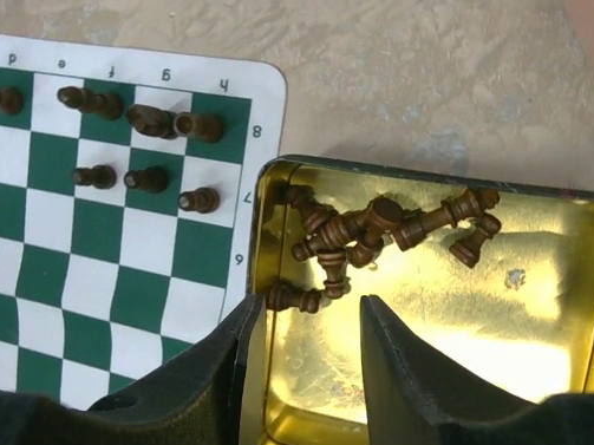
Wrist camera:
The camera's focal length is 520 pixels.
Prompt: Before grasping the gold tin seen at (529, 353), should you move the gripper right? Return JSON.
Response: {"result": true}

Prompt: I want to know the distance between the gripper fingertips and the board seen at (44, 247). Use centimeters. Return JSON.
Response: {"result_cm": 25.9}

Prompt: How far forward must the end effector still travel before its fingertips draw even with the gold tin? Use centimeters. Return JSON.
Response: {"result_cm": 4.4}

